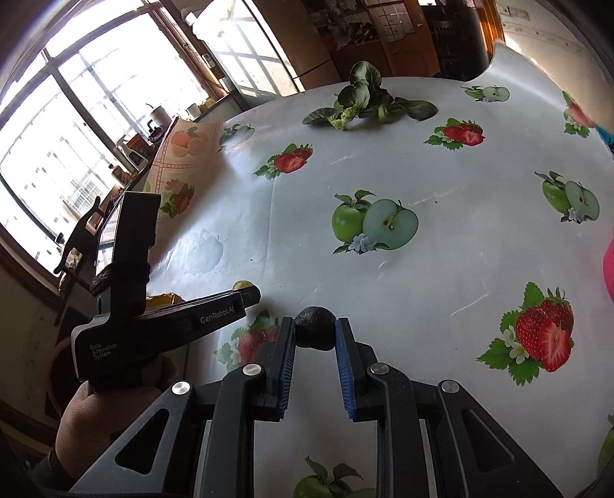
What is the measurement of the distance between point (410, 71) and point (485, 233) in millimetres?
2206

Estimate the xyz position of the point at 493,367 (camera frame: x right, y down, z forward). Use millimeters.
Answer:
(128, 74, 119)

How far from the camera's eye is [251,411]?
65 mm

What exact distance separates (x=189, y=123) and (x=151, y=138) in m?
1.039

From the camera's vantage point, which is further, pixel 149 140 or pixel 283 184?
pixel 149 140

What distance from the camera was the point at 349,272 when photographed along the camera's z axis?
0.736 feet

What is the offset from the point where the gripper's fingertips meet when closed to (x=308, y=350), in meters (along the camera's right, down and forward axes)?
(-0.005, 0.041, 0.069)

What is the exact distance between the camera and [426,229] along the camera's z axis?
8.27 inches

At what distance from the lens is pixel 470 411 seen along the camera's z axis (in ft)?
0.168

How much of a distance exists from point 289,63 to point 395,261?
1.452 metres

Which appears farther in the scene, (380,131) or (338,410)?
(380,131)

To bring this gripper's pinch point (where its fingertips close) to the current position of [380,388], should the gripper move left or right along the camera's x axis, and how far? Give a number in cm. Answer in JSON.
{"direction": "right", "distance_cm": 2.2}

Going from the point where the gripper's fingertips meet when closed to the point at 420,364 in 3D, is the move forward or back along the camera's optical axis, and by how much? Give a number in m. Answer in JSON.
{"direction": "forward", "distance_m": 0.021}

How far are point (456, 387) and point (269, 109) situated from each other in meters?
0.525

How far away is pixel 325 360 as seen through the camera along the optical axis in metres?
0.187

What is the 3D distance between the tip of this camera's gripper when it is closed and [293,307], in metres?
0.104

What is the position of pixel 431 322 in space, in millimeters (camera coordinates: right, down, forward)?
(92, 46, 164)

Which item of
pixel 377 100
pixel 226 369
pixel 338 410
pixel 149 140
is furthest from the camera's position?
pixel 149 140

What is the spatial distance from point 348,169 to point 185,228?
305 millimetres

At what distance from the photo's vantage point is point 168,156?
1.344ft

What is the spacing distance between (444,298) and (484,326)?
0.135 ft

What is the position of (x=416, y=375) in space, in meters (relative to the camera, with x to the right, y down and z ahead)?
(0.076, 0.082, 0.147)

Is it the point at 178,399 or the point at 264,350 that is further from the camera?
the point at 264,350

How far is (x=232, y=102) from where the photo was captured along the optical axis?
1.379 metres

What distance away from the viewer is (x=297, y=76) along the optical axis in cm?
110.5

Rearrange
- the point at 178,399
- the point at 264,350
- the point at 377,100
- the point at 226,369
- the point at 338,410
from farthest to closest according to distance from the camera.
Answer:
the point at 377,100
the point at 226,369
the point at 338,410
the point at 264,350
the point at 178,399

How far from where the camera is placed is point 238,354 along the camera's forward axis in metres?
0.225
